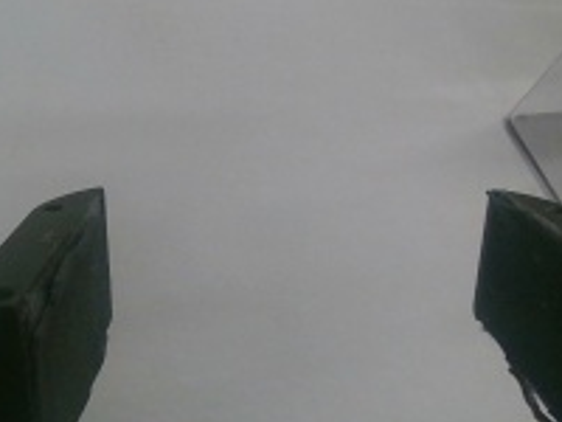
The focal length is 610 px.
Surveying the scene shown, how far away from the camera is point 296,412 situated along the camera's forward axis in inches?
6.01

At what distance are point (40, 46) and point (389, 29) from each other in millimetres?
140

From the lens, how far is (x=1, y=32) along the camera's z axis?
0.631 feet

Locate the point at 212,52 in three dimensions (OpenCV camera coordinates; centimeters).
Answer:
(-2.5, -5.6, 21.7)

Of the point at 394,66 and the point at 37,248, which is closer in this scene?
the point at 37,248

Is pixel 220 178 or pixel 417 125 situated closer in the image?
pixel 220 178

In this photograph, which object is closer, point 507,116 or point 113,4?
point 113,4

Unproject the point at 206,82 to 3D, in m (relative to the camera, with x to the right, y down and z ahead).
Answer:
(-0.026, -0.044, 0.208)

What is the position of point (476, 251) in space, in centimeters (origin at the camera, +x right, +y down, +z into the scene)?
(6.3, 1.3, 20.3)

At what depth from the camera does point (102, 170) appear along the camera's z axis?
6.88 inches

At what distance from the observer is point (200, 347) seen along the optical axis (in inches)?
6.07

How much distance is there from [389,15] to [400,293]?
0.134 meters

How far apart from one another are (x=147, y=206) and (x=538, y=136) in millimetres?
155

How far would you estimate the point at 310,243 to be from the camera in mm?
184

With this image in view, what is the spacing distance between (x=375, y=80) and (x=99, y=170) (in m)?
0.114

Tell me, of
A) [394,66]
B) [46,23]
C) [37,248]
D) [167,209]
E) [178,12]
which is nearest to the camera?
[37,248]

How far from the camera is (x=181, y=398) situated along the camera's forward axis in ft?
0.477

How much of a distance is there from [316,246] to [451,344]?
4.8 centimetres

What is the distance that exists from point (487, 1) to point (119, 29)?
0.178m

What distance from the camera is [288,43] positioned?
0.764 feet

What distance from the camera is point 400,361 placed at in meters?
0.171

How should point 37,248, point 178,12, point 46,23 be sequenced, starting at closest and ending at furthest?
point 37,248
point 46,23
point 178,12

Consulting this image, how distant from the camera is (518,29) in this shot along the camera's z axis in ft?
0.945
